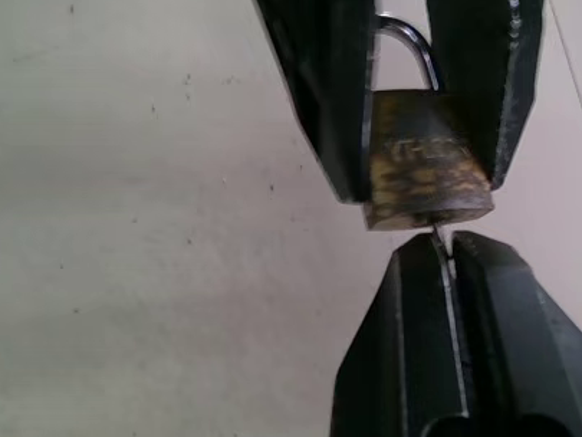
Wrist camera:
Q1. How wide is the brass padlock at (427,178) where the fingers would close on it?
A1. 19mm

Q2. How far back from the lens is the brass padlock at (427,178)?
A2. 94mm

